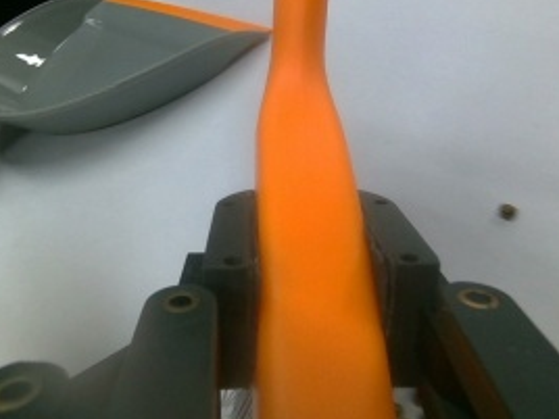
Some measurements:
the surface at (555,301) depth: 0.13 metres
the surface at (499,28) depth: 0.21 metres
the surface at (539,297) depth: 0.13 metres
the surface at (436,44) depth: 0.22 metres
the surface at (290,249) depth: 0.08 metres
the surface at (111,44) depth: 0.31 metres
